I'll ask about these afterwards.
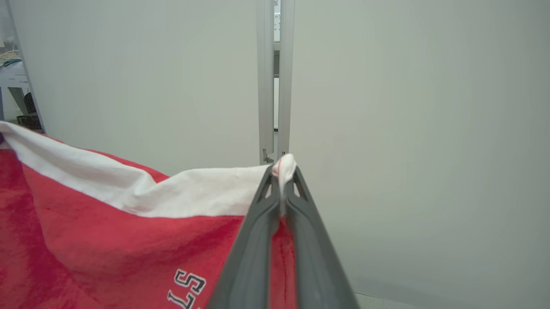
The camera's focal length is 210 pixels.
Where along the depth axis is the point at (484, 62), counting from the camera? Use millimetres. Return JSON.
{"answer_mm": 384}

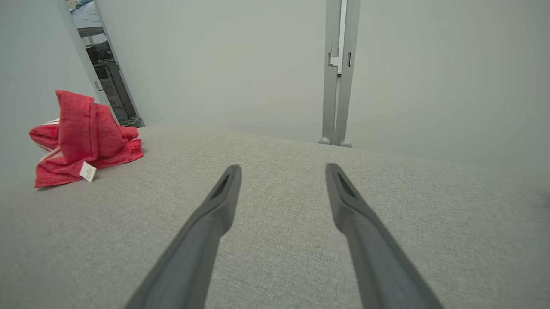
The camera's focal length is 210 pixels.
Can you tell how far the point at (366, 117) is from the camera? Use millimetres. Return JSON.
{"answer_mm": 630}

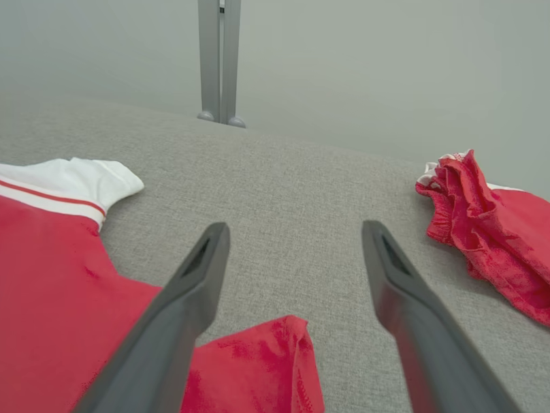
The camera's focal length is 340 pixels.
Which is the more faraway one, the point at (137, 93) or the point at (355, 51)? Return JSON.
{"answer": "point at (137, 93)"}

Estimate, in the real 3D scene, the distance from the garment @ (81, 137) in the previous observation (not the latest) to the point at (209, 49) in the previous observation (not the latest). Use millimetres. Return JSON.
{"answer_mm": 533}

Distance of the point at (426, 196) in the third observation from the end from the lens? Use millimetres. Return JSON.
{"answer_mm": 488}

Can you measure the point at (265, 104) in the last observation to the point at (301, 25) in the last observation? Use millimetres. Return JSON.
{"answer_mm": 170}

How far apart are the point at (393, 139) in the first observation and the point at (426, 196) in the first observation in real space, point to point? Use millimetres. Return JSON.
{"answer_mm": 160}

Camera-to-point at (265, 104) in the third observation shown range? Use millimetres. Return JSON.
{"answer_mm": 708}

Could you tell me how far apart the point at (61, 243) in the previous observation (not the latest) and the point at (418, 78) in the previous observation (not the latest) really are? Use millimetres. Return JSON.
{"answer_mm": 748}

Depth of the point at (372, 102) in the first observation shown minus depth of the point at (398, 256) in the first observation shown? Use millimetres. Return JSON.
{"answer_mm": -92}

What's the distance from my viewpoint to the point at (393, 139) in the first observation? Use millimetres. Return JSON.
{"answer_mm": 471}

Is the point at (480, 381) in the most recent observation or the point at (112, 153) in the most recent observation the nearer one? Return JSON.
{"answer": "point at (480, 381) in the most recent observation"}

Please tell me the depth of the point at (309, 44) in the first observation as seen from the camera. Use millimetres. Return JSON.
{"answer_mm": 461}

